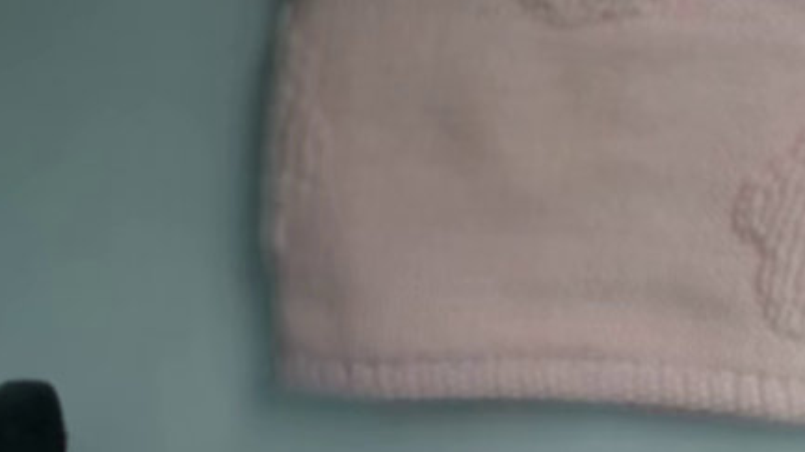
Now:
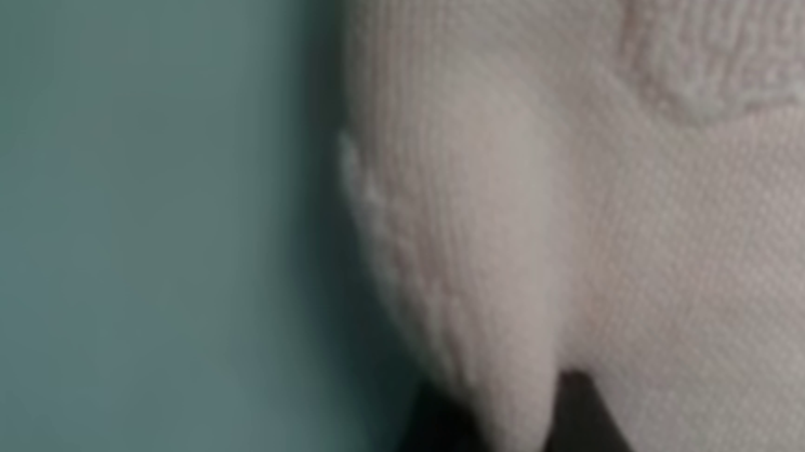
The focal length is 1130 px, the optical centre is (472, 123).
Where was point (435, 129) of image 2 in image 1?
[350, 9]
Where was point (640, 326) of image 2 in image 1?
[495, 158]
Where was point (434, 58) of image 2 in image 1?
out of view
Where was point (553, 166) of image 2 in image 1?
[434, 42]
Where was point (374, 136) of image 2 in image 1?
[311, 13]
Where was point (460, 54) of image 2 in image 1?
out of view
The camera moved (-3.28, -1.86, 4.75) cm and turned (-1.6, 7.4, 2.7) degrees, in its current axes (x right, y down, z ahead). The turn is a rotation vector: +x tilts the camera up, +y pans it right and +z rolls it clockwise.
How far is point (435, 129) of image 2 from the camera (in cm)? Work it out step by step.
Match in image 1: (350, 9)
Lens distortion: small
With the camera's turn undone = (350, 9) rotated by (1.6, -7.4, -2.7) degrees = (193, -16)
Disparity in x = 193 - 435 = -242 px
Pixels from centre = 193 - 472 = -279 px
Depth = (focal length × move right - pixels from centre × move ahead) / disparity = (1130 × (-3.28) - (-279) × 4.75) / (-242) = (-3706.4 - (-1325.25)) / (-242) = -2381.15 / (-242) = 9.8 cm
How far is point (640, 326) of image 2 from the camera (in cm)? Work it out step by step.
Match in image 1: (495, 158)
Lens distortion: small
With the camera's turn undone = (495, 158) rotated by (1.6, -7.4, -2.7) degrees = (350, 129)
Disparity in x = 350 - 640 = -290 px
Pixels from centre = 350 - 472 = -122 px
Depth = (focal length × move right - pixels from centre × move ahead) / disparity = (1130 × (-3.28) - (-122) × 4.75) / (-290) = (-3706.4 - (-579.5)) / (-290) = -3126.9 / (-290) = 10.8 cm
